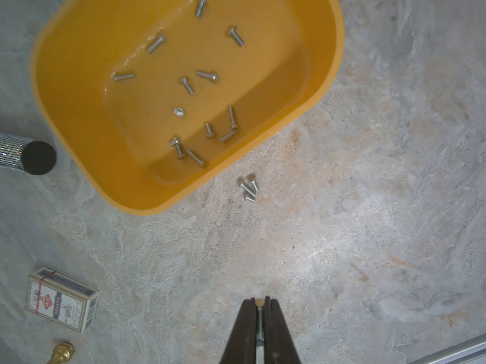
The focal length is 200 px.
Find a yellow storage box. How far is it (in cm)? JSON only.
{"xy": [70, 94], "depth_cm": 19.0}
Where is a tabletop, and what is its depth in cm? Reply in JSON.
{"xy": [389, 205], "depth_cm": 22.6}
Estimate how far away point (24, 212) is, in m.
0.27
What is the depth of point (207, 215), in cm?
24.8
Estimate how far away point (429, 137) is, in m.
0.21
